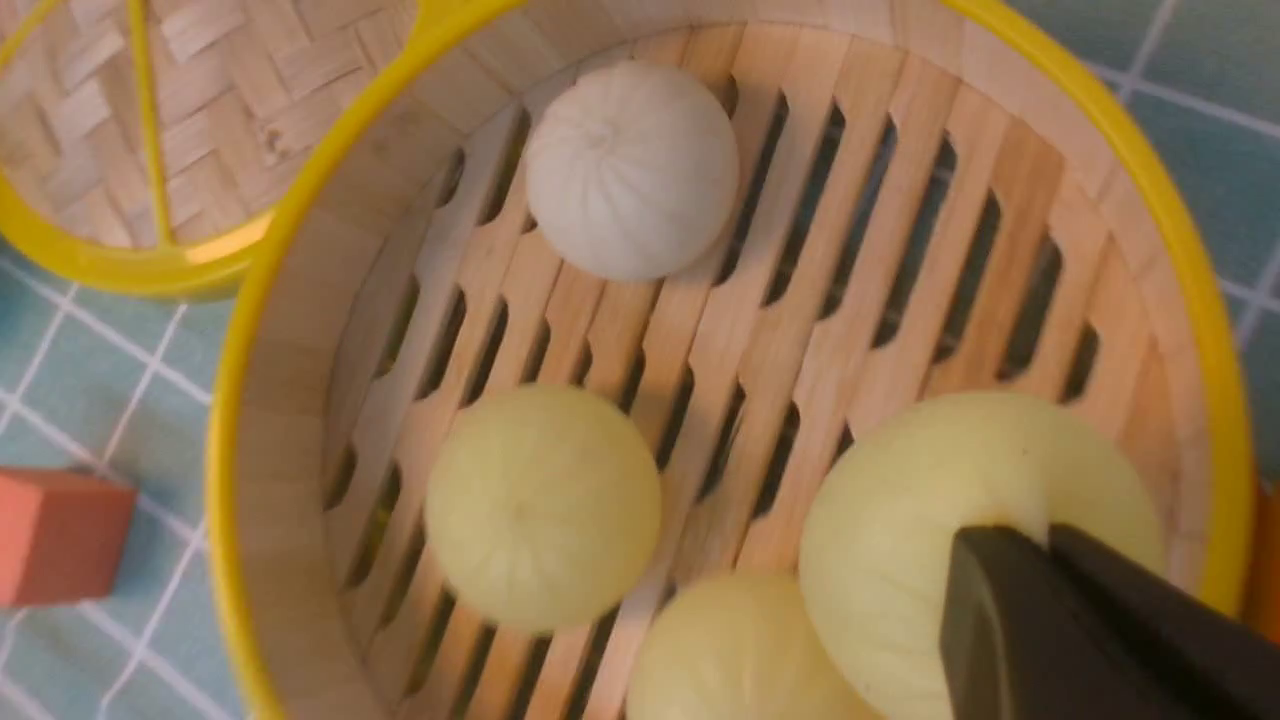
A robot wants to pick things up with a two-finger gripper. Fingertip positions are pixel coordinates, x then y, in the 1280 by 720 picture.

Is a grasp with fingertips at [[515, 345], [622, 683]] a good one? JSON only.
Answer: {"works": true}

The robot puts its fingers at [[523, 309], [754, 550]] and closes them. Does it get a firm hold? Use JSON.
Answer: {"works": false, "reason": "slips"}

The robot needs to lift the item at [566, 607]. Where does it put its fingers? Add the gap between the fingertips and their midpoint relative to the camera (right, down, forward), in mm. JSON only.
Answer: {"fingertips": [[560, 675], [568, 347]], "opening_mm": 79, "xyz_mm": [-23, 32, 220]}

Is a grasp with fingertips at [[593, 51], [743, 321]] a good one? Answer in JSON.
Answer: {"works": true}

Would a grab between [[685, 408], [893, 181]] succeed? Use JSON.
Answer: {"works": false, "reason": "misses"}

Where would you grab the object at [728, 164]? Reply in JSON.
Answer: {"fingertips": [[542, 294], [759, 82]]}

